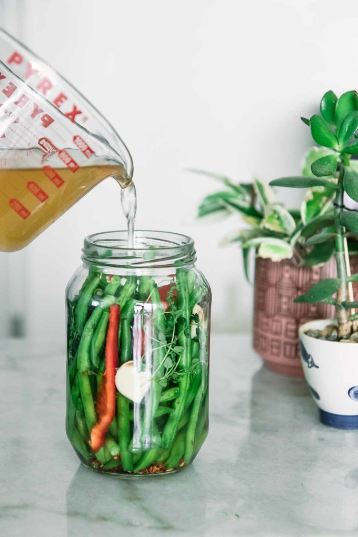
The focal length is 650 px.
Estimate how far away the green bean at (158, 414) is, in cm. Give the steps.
Edge pixels: (131, 416), (170, 410)
Physical span ≈ 3.9 cm
Apparent span = √((170 - 131)² + (416 - 410)²) = 39 px
Distance = focal length · physical span / apparent span = 650 · 3.9 / 39 = 65.0 cm
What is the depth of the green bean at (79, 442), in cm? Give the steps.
Edge pixels: (73, 429), (86, 459)
Physical span ≈ 3.3 cm
Apparent span = √((86 - 73)² + (459 - 429)²) = 33 px
Distance = focal length · physical span / apparent span = 650 · 3.3 / 33 = 65.0 cm
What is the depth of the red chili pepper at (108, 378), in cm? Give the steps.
Edge pixels: (119, 306), (97, 452)
Physical span ≈ 14.1 cm
Apparent span = √((119 - 97)² + (452 - 306)²) = 148 px
Distance = focal length · physical span / apparent span = 650 · 14.1 / 148 = 61.9 cm
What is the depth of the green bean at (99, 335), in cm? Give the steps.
Edge pixels: (107, 309), (93, 366)
Physical span ≈ 5.6 cm
Apparent span = √((107 - 93)² + (366 - 309)²) = 59 px
Distance = focal length · physical span / apparent span = 650 · 5.6 / 59 = 61.7 cm
